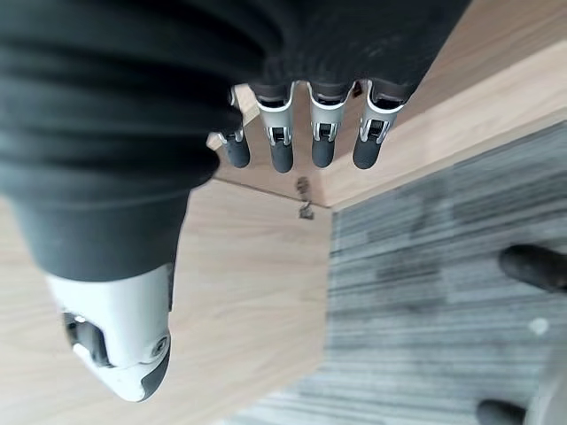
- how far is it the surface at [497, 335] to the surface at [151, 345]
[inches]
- 26.4 inches.
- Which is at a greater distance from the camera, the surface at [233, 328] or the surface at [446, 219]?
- The surface at [446, 219].
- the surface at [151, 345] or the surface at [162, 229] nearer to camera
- The surface at [162, 229].
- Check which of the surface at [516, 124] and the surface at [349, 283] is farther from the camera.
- The surface at [349, 283].
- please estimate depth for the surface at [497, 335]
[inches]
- 20.9 inches.
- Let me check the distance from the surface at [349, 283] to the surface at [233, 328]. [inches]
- 14.2 inches.
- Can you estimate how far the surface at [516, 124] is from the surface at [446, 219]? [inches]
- 8.1 inches.
